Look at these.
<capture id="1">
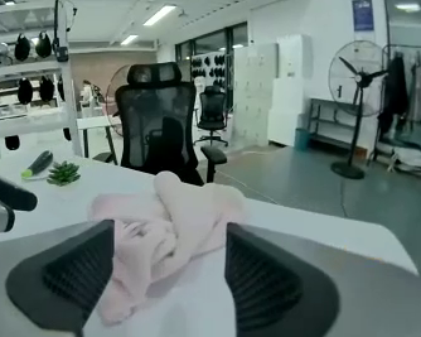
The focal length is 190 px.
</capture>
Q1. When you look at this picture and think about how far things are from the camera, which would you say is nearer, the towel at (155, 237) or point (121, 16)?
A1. Closer: the towel at (155, 237)

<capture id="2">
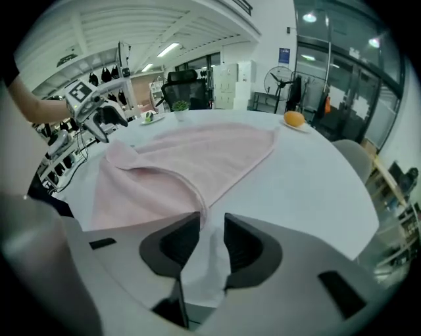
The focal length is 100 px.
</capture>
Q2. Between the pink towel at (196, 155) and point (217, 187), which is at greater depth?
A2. The pink towel at (196, 155) is further.

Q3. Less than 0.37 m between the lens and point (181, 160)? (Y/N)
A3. Y

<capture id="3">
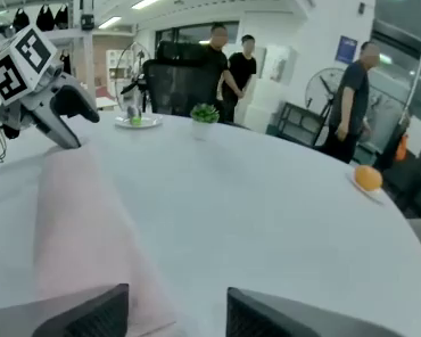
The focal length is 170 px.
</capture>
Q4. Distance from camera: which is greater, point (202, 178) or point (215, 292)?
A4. Point (202, 178), by depth.

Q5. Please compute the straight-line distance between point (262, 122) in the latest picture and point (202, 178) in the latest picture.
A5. Roughly 3.12 m in a straight line.

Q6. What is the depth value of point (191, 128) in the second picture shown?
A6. Maybe 0.32 m.

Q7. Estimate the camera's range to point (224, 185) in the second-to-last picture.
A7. I'd say 0.16 m.

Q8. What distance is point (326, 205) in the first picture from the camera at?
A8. Point (326, 205) in the first picture sits about 1.61 m away.

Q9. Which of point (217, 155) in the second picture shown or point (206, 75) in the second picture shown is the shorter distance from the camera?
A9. Point (217, 155) in the second picture shown sits closer.

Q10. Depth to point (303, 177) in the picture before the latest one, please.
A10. Maybe 0.16 m.

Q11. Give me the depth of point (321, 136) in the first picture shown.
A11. It's 2.70 m away.

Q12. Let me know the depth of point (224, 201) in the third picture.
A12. Roughly 0.25 m from the viewpoint.

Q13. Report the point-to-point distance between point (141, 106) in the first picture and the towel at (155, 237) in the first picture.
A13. approx 1.04 m

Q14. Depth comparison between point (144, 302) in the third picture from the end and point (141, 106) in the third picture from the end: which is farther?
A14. That would be point (141, 106) in the third picture from the end.

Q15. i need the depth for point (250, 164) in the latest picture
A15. Looks like 0.39 m.

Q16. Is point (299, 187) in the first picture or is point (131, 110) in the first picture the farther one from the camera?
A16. I'd go with point (299, 187) in the first picture.

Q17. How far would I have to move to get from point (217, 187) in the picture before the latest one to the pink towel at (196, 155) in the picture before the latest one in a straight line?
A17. Close to 0.10 m.

